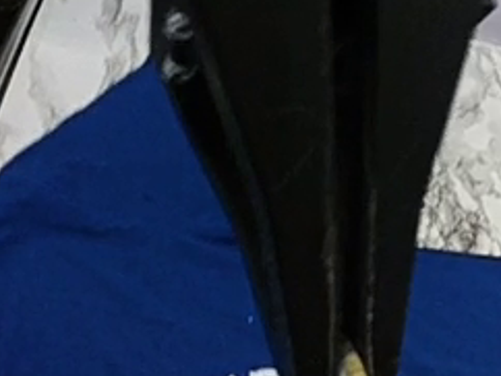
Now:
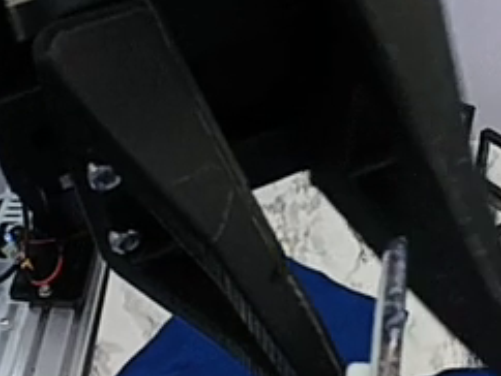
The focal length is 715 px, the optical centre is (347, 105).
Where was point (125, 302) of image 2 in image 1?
[30, 88]
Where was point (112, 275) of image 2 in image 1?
[25, 58]
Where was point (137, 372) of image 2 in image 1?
[31, 162]
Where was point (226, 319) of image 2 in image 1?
moved
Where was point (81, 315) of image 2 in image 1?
out of view
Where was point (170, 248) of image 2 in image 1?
moved
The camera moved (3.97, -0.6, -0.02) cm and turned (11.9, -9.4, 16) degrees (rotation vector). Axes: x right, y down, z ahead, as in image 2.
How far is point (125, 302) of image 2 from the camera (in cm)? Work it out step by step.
Match in image 1: (30, 88)
Lens distortion: too large to triangulate
Depth by eye ≈ 57.3 cm
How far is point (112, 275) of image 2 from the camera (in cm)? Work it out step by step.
Match in image 1: (25, 58)
Lens distortion: too large to triangulate
Depth by eye ≈ 59.4 cm
